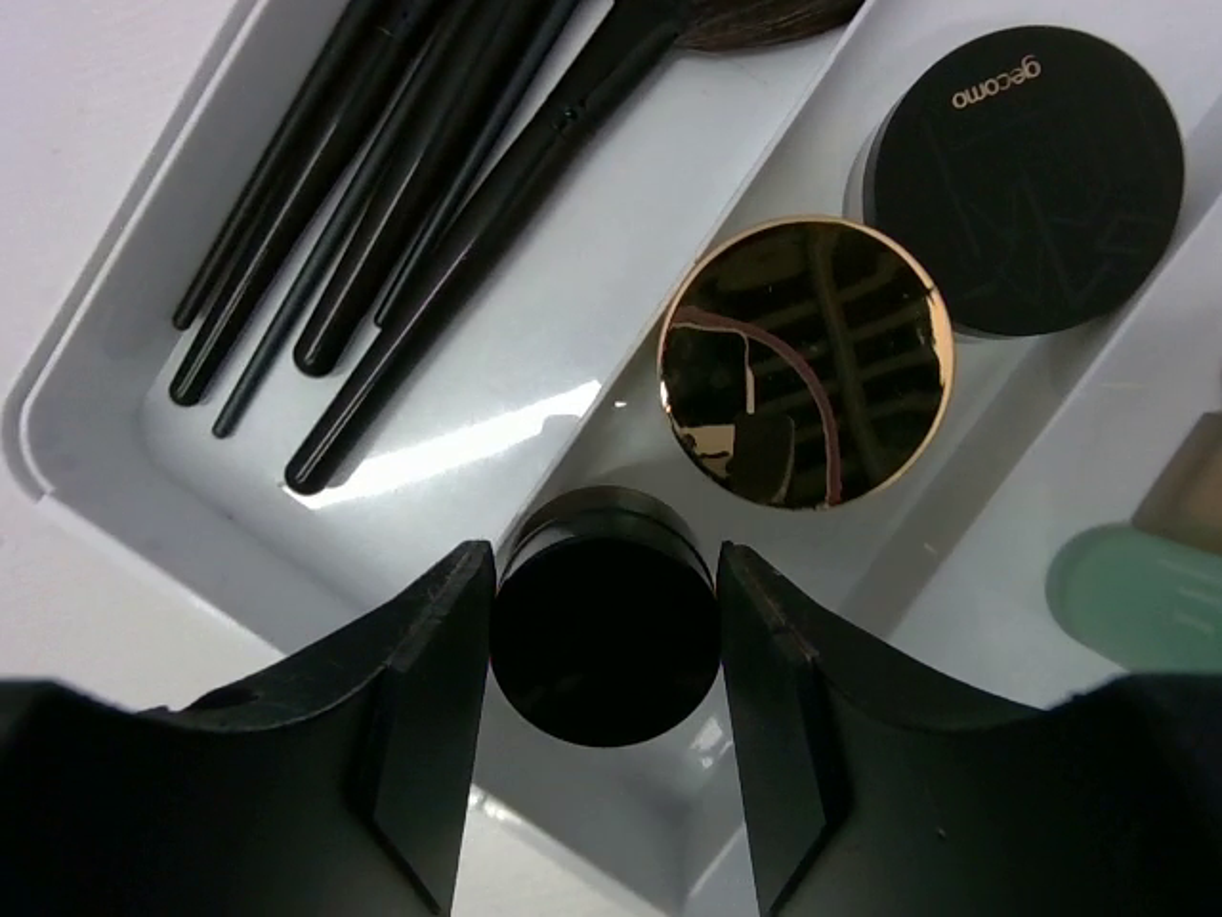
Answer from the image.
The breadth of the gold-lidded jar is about 5.5cm.
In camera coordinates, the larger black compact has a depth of 15.3cm.
